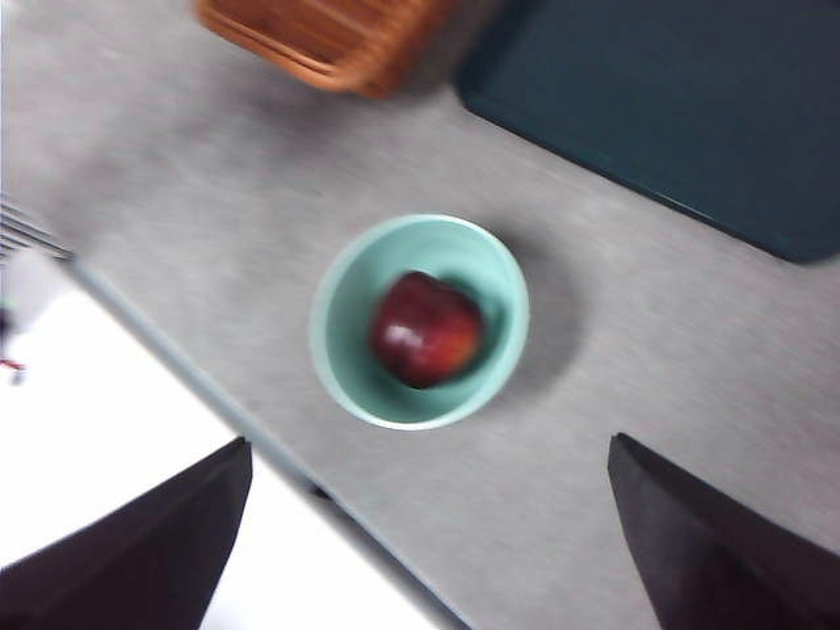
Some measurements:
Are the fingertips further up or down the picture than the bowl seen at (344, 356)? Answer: Down
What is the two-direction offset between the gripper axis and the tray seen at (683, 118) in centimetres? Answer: Right by 14.9cm, up by 5.2cm
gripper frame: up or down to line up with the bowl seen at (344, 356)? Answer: Down
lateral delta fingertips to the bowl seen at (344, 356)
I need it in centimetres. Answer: Left by 4.9cm
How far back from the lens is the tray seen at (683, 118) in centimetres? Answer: 35.1cm
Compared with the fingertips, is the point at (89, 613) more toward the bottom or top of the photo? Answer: Bottom
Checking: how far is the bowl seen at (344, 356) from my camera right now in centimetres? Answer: 33.2cm
